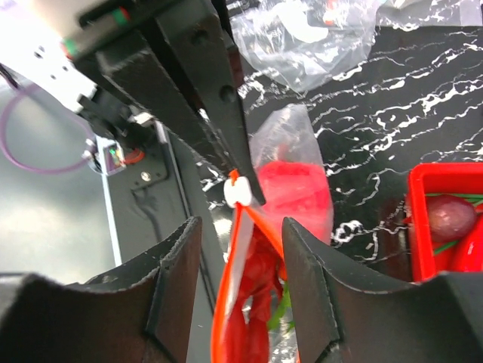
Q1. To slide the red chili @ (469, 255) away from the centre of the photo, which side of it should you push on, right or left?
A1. left

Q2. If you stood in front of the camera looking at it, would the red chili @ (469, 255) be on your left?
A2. yes

